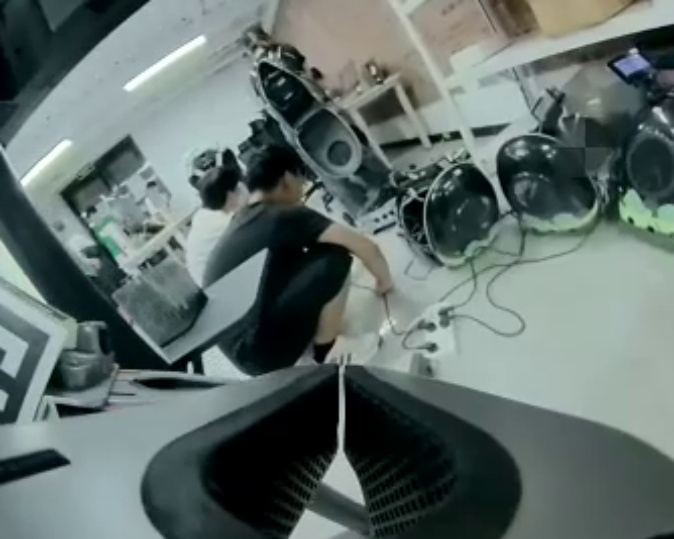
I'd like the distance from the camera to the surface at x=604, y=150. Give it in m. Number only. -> 0.770
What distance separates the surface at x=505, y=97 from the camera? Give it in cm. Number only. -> 168.1
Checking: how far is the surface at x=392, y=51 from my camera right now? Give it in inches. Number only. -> 90.8
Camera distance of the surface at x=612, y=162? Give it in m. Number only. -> 0.750
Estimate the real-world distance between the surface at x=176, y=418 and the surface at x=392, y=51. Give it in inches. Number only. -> 119.7
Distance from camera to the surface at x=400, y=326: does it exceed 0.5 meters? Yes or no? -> Yes
